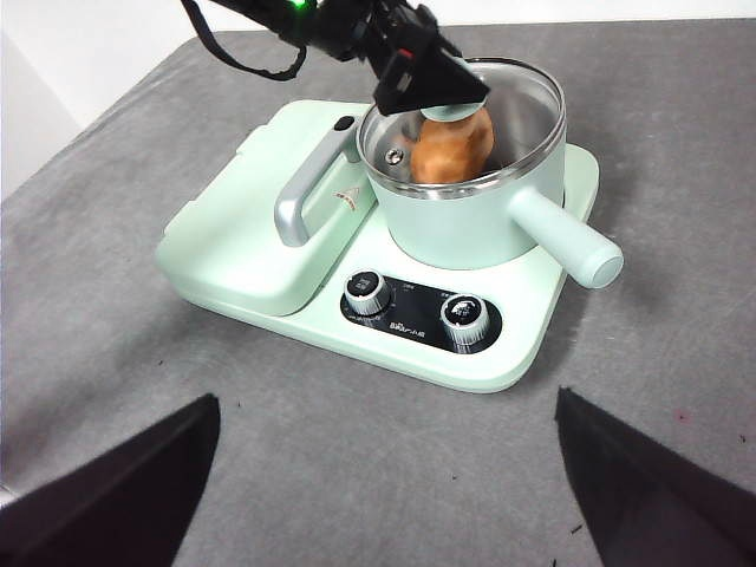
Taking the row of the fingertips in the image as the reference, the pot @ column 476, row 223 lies above it.
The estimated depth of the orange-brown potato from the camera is 408 mm.
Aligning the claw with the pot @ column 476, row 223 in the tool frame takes 64 mm right and 28 mm down.
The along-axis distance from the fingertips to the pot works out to 270 mm.
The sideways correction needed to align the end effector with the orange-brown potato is 50 mm right.
